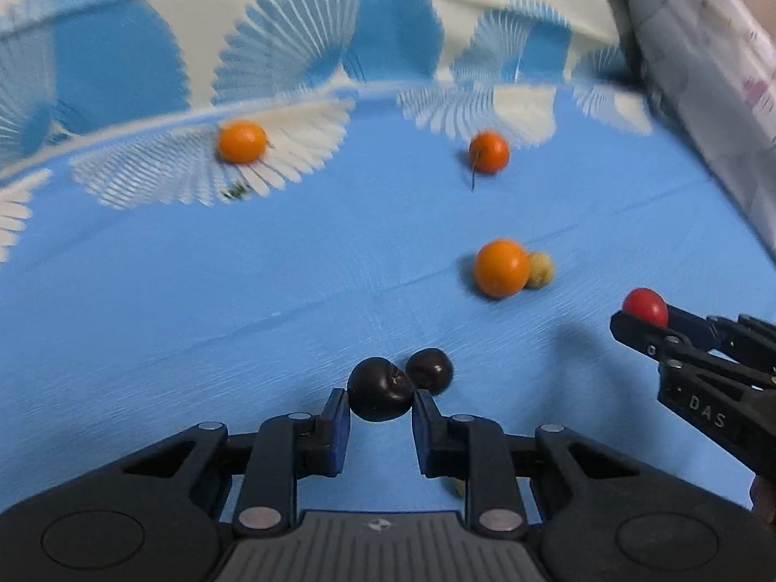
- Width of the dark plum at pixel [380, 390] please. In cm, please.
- 2.5 centimeters
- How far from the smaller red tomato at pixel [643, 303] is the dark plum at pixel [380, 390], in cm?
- 17.1 centimeters
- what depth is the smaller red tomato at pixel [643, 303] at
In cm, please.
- 20.9 centimeters
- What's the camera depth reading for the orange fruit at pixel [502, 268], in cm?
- 25.5 centimeters
